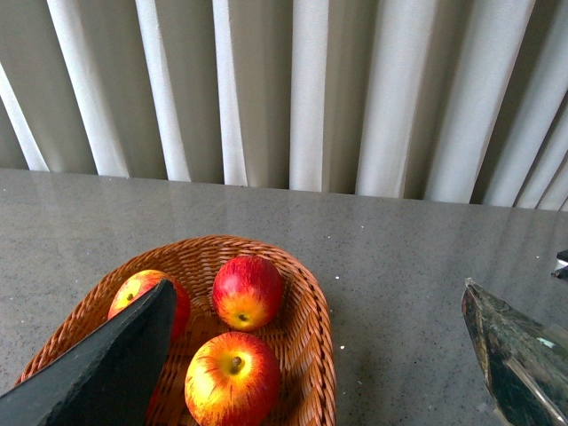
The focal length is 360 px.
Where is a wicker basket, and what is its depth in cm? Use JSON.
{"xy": [298, 336], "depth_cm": 33.5}
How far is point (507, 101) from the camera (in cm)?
56.8
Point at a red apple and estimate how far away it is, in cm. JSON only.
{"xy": [233, 372], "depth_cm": 25.5}
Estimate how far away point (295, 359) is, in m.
0.32
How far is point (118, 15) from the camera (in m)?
0.57
